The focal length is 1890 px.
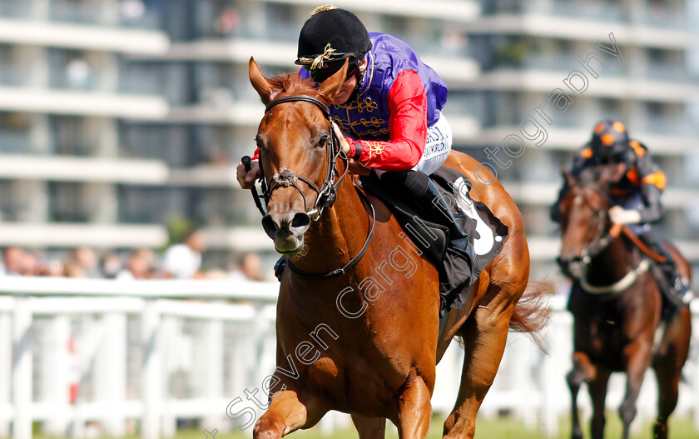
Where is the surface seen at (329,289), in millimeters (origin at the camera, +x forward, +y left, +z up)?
(6852, 71, -254)

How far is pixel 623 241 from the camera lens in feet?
47.2

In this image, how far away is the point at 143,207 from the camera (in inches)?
3034

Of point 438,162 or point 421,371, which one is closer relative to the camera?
point 421,371

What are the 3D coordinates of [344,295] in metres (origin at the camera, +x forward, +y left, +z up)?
(6.91, 0.02, -0.28)

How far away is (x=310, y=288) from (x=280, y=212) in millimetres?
1247

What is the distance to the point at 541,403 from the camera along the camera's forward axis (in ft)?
59.9

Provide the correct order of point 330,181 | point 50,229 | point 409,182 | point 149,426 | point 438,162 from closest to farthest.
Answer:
point 330,181, point 409,182, point 438,162, point 149,426, point 50,229

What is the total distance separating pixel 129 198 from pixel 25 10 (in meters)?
9.43

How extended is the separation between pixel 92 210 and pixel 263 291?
5991cm

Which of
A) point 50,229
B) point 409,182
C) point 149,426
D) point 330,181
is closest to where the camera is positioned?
point 330,181

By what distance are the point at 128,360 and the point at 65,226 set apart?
58486mm

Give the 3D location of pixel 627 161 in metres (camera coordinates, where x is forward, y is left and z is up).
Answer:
(14.48, -2.14, 0.45)

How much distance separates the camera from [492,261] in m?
9.23

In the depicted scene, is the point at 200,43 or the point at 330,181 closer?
the point at 330,181

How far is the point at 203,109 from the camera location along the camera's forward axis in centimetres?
7681

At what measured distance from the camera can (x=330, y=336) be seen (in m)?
6.95

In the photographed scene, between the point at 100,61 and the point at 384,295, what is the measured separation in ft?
225

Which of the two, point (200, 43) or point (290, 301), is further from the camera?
point (200, 43)

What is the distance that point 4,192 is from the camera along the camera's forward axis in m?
70.7

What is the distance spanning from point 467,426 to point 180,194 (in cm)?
6972

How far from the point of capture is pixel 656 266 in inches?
579

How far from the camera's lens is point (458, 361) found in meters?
17.6
